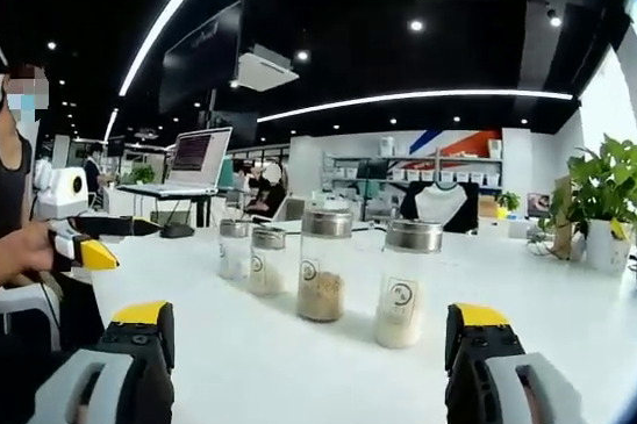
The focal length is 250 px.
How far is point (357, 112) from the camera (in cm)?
525.1
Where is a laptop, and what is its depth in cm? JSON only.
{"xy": [200, 151], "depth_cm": 88.9}
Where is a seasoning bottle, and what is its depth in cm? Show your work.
Location: (327, 229)
Endpoints: (300, 263), (344, 266)
Span in the image = √((344 - 300)² + (266 - 263)²) = 44 px
True span ≈ 4.5 cm
Distance = focal length · true span / span in the image = 250 · 4.5 / 44 = 25.6 cm
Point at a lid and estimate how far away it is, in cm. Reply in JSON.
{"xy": [407, 235], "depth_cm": 18.8}
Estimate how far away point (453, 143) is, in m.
4.572
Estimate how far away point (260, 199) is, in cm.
276.2
